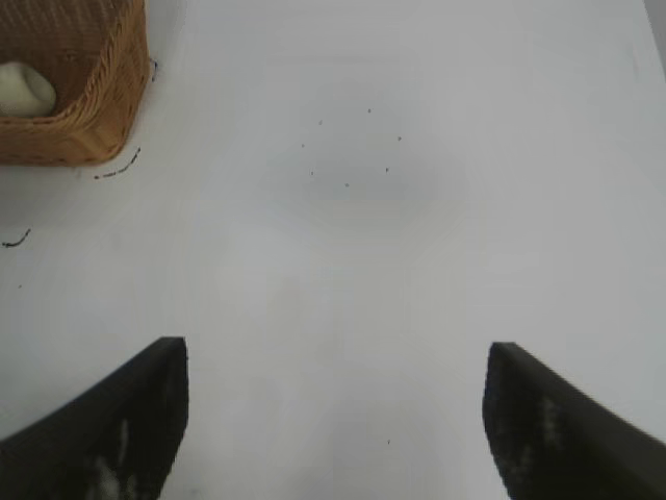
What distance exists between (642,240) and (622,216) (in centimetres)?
2.5

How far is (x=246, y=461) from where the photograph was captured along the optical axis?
32.9 cm

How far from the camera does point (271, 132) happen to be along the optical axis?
1.675 feet

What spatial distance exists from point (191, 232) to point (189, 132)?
12.3 centimetres

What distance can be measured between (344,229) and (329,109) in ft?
0.493

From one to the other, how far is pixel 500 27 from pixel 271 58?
0.833ft

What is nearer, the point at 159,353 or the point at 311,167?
the point at 159,353

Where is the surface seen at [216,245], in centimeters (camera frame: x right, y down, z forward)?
(-9.7, 0.6, 43.3)

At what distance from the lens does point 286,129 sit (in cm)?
51.2

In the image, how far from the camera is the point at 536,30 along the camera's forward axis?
58.5cm

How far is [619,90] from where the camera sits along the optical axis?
1.705 ft

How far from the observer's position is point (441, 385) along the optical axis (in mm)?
353

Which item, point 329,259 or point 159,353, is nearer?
point 159,353

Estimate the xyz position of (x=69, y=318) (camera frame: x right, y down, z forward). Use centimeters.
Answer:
(-19.7, 5.9, 39.8)

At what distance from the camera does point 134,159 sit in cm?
49.5

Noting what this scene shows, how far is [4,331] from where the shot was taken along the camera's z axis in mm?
393

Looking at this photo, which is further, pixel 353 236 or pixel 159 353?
pixel 353 236

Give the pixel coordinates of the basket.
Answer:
[108, 95]
